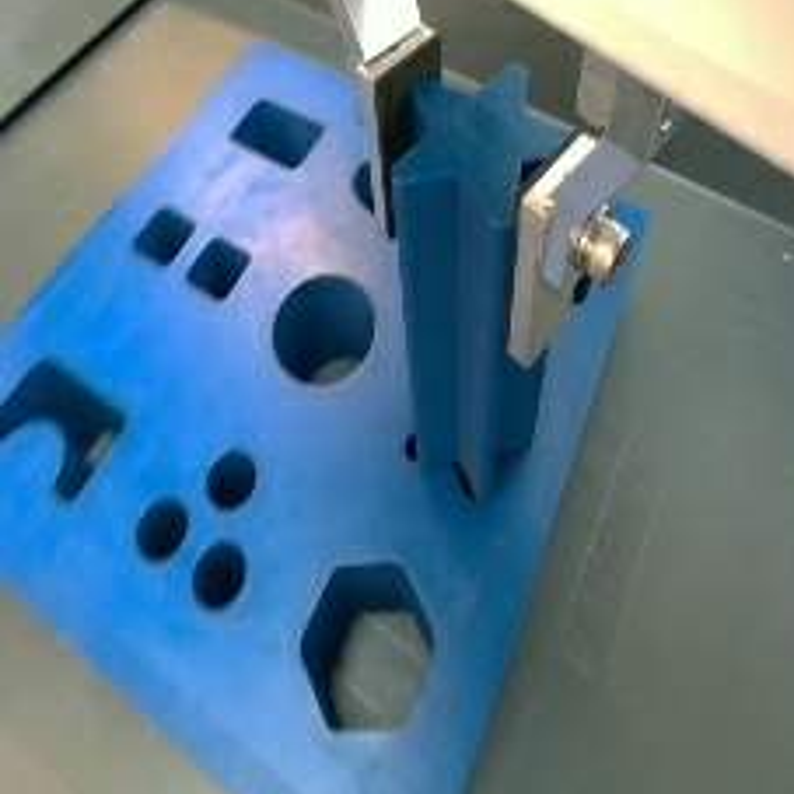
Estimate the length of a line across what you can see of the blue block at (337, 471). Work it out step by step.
True size ≈ 22.6 cm
Edge pixels: (51, 281), (526, 597)
Size in the image = √((526 - 51)² + (597 - 281)²) = 571 px
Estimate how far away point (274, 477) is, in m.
0.201
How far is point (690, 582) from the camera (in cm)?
23.3
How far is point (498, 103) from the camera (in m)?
0.129
